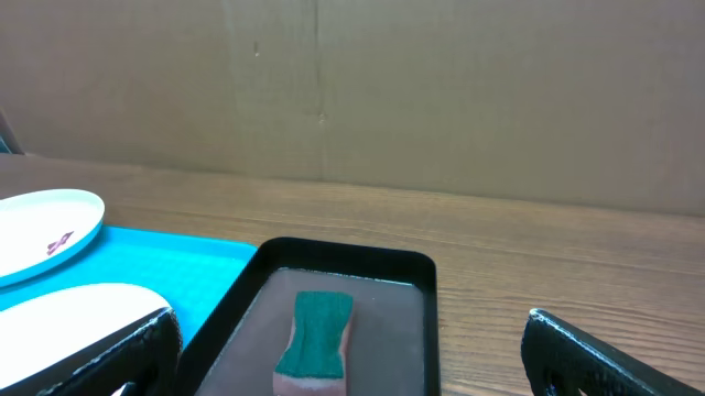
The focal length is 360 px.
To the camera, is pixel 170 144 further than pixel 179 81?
Yes

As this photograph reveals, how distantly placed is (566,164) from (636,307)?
0.26 metres

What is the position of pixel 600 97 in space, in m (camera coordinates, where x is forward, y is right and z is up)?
(0.502, 0.356, 0.141)

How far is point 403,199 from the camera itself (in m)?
0.59

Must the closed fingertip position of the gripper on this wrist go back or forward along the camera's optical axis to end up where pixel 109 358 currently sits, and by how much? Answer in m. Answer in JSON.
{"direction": "back", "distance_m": 0.026}

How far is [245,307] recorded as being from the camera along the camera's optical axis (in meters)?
0.35

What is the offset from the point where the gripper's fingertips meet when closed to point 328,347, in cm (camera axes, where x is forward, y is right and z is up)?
(18.6, -1.6, -8.4)

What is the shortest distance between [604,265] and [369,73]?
0.41 metres

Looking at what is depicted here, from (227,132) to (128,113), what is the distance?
215 millimetres

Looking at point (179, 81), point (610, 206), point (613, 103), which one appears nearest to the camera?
point (613, 103)

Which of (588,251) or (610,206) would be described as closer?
(588,251)

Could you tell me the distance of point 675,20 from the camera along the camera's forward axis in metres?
0.45

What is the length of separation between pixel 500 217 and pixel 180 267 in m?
0.45

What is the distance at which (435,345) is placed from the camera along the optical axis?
287mm

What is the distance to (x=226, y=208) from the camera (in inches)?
21.95

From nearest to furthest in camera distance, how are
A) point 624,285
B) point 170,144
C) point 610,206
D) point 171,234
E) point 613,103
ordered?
point 624,285 < point 171,234 < point 613,103 < point 610,206 < point 170,144

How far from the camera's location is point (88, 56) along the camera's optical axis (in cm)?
65.2

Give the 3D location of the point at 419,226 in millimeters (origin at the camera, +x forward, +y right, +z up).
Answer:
(514, 100, -43)

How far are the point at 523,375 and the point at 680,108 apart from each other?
45.7 cm

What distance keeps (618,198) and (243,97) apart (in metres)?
0.64

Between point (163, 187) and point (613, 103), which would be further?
point (163, 187)

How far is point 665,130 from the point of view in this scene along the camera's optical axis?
0.51 m

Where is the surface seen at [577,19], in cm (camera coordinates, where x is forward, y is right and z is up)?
(46.4, 29.9, 23.3)

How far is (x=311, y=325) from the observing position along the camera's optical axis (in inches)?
11.83

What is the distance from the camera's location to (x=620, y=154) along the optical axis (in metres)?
0.53

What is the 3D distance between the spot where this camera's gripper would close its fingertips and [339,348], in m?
0.21

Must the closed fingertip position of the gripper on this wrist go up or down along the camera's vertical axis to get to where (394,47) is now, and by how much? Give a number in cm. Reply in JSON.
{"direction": "up", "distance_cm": 25.5}
